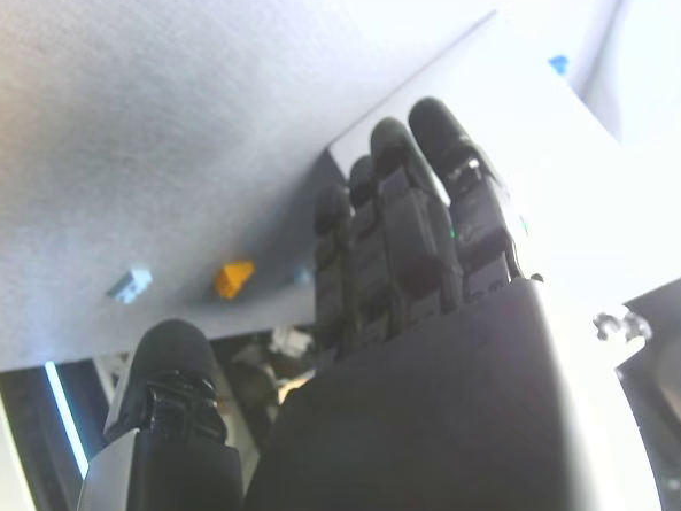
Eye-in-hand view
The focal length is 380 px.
Question: I'd like the distance from the camera to the spot at 257,140. Give it in inches. A rough figure will do.
Answer: 10 in

Question: Which of the spot at 609,170 and the spot at 141,60 is the camera farther from?
Answer: the spot at 609,170

Question: Find the distance between the spot at 401,105 and the camera. Give it in inches. A rough figure will do.
Answer: 10 in

Question: What distance separates the spot at 28,285 from the camera (inches)? A rough figure will do.
Answer: 10 in

Question: Can you estimate how far the spot at 28,285 is from the spot at 401,105 (inches)? A rough figure will do.
Answer: 11 in

